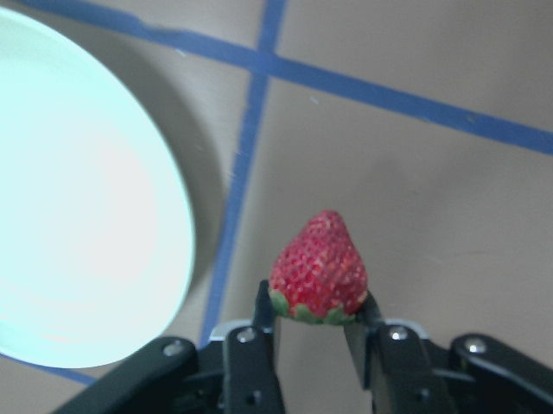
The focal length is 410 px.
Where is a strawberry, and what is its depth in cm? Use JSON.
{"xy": [317, 280], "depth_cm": 12.4}
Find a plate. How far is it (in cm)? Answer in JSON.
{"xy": [97, 220], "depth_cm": 21.3}
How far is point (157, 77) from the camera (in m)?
0.19
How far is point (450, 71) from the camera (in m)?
0.17
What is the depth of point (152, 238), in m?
0.21
